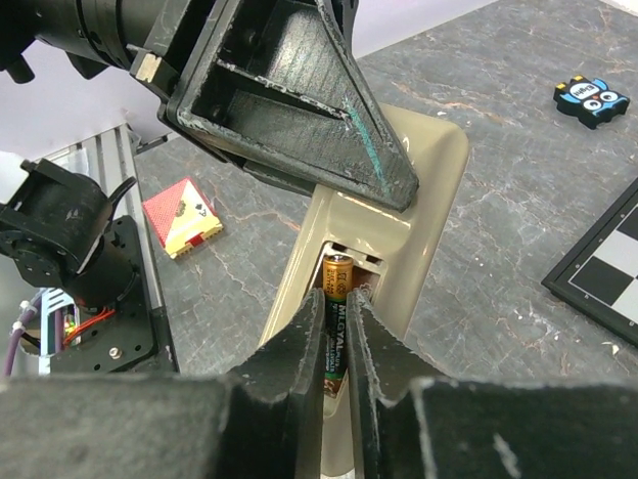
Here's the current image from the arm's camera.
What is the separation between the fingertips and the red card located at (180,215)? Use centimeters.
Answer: ~39.0 centimetres.
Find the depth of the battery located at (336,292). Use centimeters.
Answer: ~14.3 centimetres.
